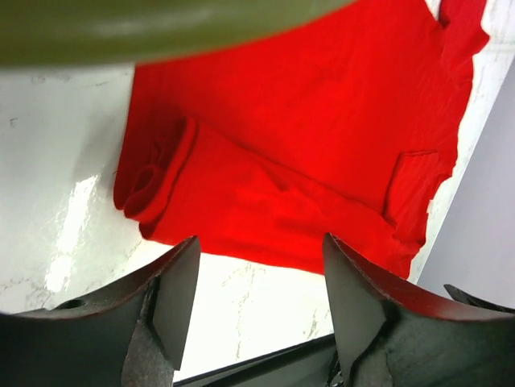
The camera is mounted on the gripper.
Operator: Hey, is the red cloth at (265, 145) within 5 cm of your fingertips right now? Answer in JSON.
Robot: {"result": false}
